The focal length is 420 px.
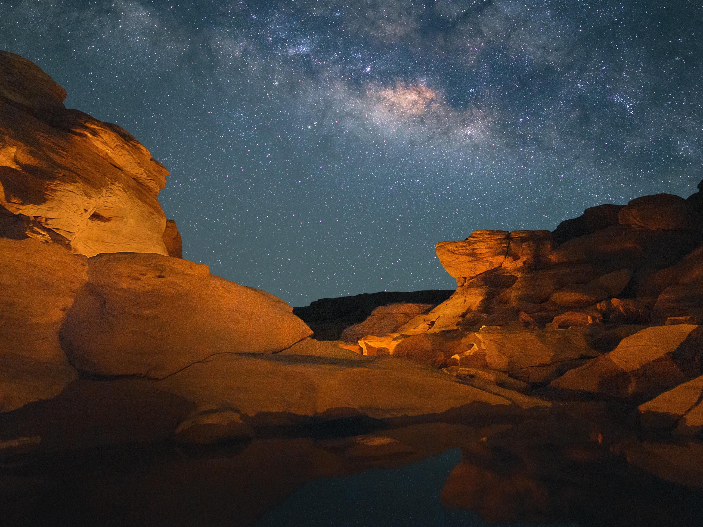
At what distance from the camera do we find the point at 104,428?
6.19 metres

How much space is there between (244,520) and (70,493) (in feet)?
5.97

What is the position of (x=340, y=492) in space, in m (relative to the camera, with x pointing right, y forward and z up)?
(-0.08, 4.19, -2.26)

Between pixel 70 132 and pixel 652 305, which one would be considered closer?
pixel 70 132

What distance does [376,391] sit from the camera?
26.1 feet

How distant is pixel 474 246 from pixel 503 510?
23.6m

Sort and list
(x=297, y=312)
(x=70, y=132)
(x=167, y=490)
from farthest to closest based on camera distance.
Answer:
1. (x=297, y=312)
2. (x=70, y=132)
3. (x=167, y=490)

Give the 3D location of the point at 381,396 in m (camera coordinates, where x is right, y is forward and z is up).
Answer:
(0.61, 7.88, -2.50)

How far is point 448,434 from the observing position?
6685mm

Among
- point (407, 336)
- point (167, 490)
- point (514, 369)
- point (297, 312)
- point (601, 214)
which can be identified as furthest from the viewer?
point (297, 312)

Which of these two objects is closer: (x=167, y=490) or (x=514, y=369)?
(x=167, y=490)

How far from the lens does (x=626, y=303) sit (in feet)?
52.4

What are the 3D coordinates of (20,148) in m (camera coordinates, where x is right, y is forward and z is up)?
(-6.92, 9.35, 2.43)

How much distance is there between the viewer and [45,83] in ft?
38.0

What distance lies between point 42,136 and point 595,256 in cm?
2289

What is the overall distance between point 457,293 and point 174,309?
1879cm

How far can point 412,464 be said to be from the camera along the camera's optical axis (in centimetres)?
510

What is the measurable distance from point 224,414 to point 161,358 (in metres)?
1.77

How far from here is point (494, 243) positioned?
25662 millimetres

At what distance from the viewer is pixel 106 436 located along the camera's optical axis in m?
6.07

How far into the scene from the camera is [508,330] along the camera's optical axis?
48.1 ft

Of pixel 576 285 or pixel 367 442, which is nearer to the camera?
pixel 367 442

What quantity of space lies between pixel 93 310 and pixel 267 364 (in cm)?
304
